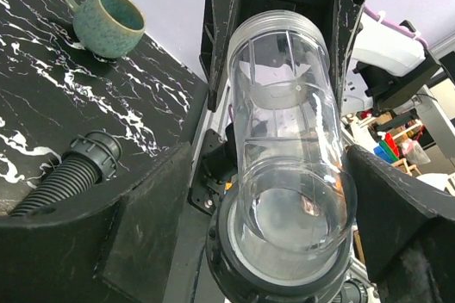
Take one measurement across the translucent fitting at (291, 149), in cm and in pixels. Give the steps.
True size ≈ 12.6 cm
Edges: (290, 12), (292, 285)
Size in the image = √((292 − 290)² + (285 − 12)²) = 273 px
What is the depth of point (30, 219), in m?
0.064
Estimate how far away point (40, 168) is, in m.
0.410
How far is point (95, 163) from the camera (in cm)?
40.8
